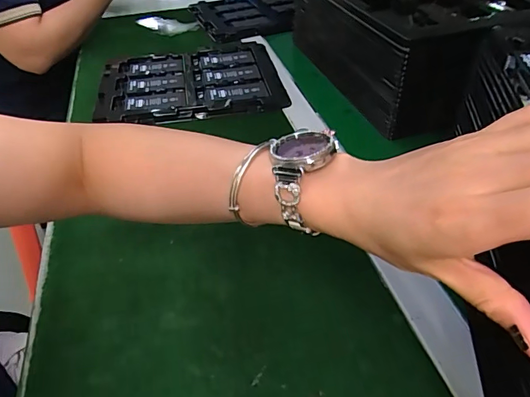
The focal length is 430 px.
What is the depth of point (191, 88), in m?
0.676
